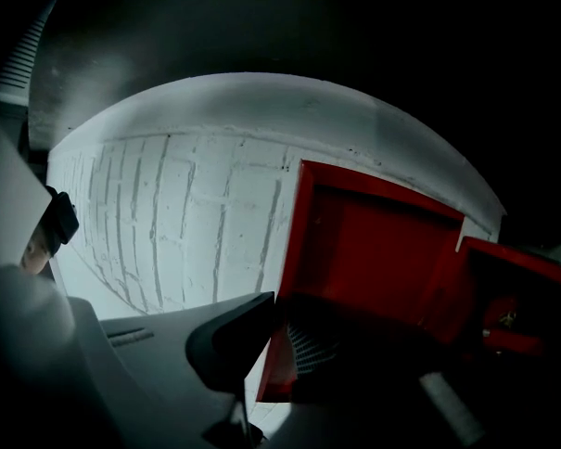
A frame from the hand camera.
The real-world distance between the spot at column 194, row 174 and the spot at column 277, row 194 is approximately 119 mm.
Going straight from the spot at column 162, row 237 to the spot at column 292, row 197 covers 214 mm.
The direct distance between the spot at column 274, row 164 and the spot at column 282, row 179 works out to 21 mm.
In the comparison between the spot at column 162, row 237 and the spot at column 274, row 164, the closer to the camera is the spot at column 274, row 164.
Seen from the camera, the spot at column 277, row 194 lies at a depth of 167 mm.
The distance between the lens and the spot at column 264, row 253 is 179 mm.
